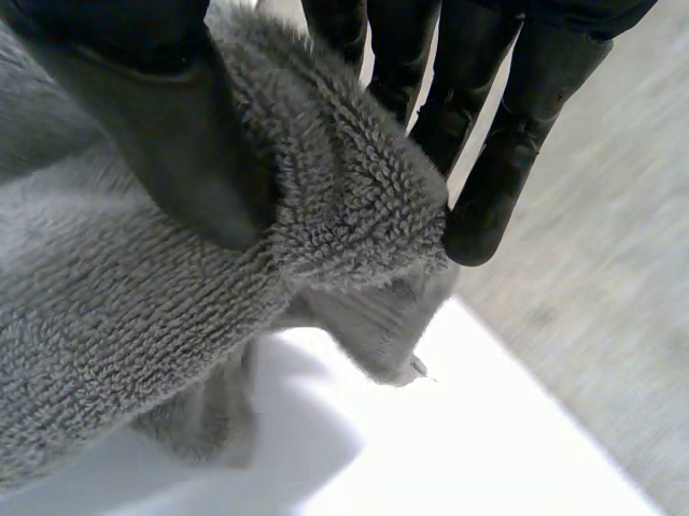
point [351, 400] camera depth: 387 millimeters
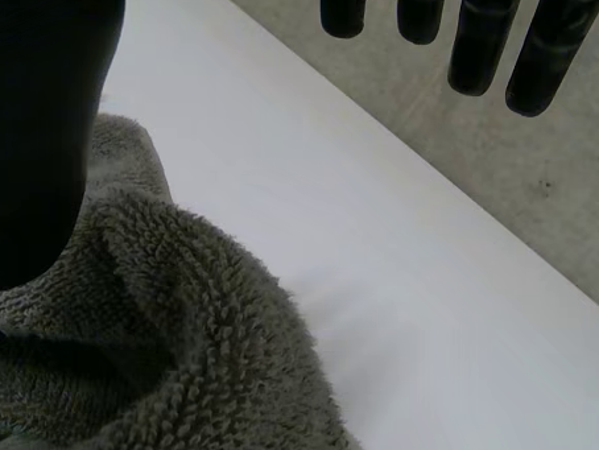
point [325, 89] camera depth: 759 millimeters
